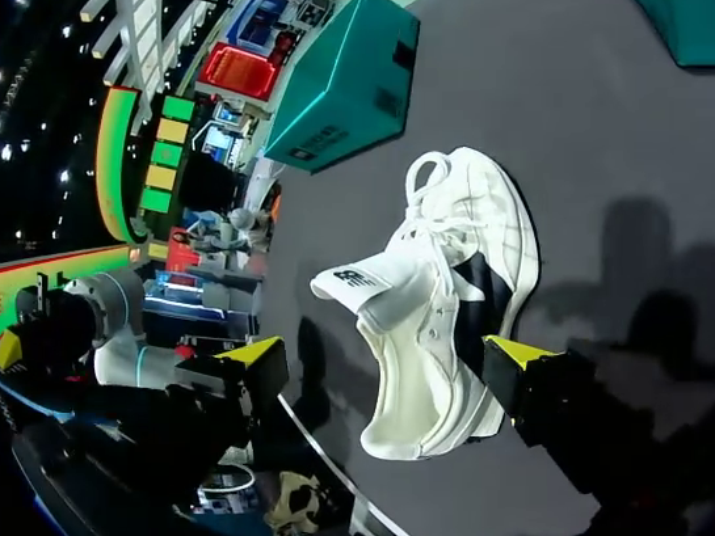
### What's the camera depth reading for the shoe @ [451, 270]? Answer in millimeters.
189 millimetres

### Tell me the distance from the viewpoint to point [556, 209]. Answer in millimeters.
193 millimetres

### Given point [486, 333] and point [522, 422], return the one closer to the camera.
point [522, 422]

